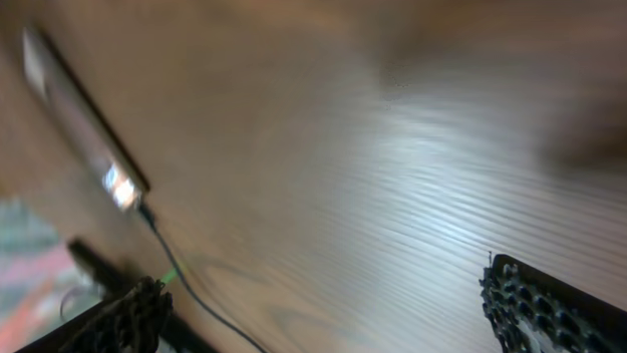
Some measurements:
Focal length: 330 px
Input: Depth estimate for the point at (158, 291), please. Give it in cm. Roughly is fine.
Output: 9
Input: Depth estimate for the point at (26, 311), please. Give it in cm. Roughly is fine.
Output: 89
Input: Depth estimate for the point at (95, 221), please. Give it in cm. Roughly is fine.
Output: 44
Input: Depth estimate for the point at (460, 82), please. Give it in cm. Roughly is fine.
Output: 11
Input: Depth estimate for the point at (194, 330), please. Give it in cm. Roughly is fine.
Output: 40
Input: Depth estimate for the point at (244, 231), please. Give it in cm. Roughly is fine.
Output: 23
